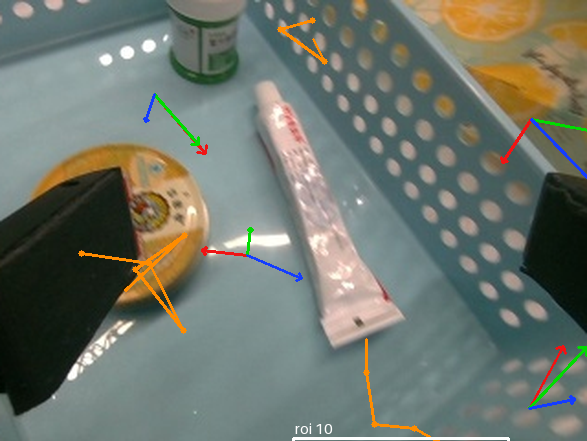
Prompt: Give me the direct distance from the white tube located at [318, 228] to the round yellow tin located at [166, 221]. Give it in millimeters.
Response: The 3D distance between the white tube located at [318, 228] and the round yellow tin located at [166, 221] comes to 67mm.

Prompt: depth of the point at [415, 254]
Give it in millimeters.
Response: From the lens, the point at [415, 254] is about 205mm away.

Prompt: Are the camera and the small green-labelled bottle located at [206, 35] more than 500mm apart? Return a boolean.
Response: false

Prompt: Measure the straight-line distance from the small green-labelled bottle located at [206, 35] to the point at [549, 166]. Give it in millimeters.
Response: The vector from the small green-labelled bottle located at [206, 35] to the point at [549, 166] has a length of 164mm.

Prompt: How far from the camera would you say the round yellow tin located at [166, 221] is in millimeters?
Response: Along the camera's viewing axis, the round yellow tin located at [166, 221] is 167mm out.

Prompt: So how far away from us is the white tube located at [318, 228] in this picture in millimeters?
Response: From the viewpoint of this photo, the white tube located at [318, 228] is 185mm away.

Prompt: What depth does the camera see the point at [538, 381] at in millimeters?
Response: In camera coordinates, the point at [538, 381] has a depth of 145mm.

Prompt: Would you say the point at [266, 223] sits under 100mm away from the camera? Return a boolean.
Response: false

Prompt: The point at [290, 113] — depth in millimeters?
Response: Along the camera's viewing axis, the point at [290, 113] is 205mm out.

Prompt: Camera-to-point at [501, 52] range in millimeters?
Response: The point at [501, 52] lies at roughly 205mm from the camera.

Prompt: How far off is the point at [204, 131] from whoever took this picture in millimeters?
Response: Relative to the camera, the point at [204, 131] sits at a depth of 215mm.

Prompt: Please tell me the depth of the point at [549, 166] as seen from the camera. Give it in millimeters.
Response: The camera sees the point at [549, 166] at a depth of 139mm.

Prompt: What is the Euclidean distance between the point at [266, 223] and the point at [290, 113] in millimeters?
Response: The distance from the point at [266, 223] to the point at [290, 113] is 58mm.

